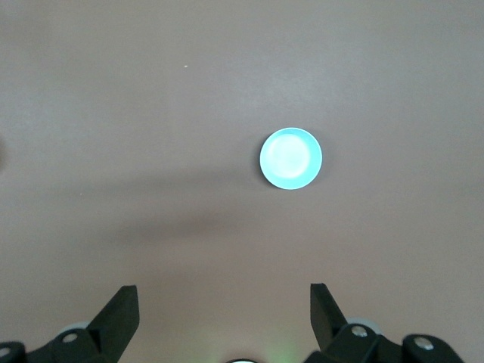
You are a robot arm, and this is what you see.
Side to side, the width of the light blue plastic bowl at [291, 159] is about 123 millimeters.
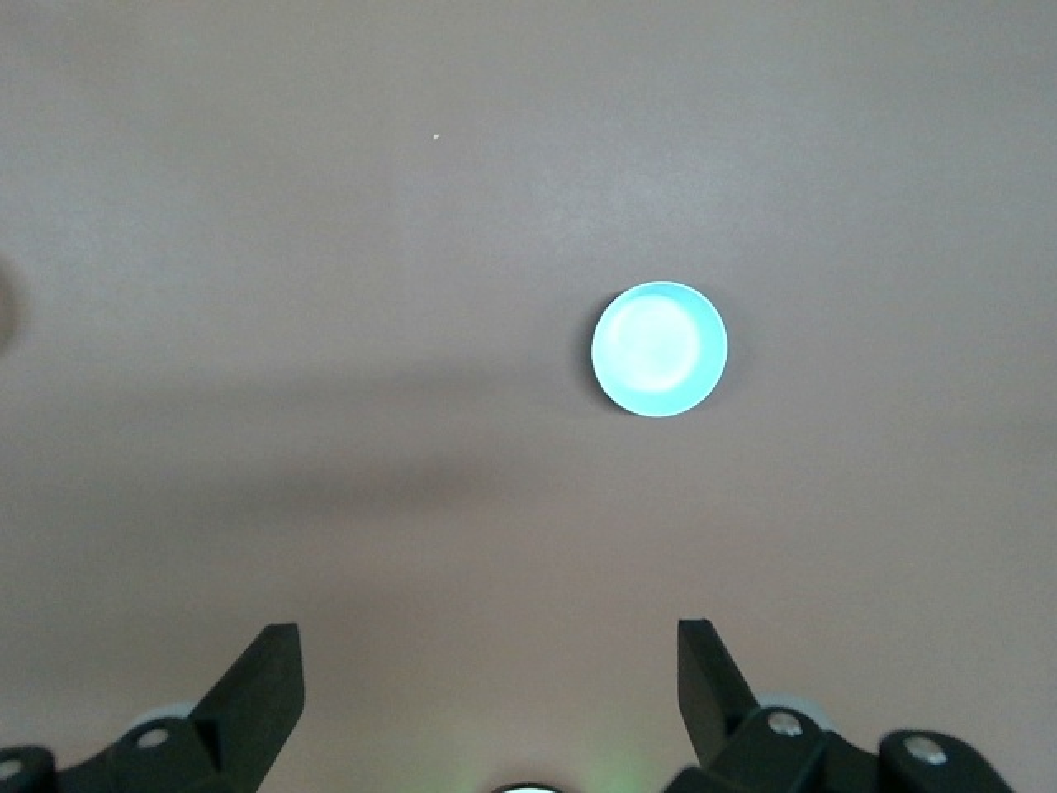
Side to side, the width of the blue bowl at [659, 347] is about 121 millimeters.
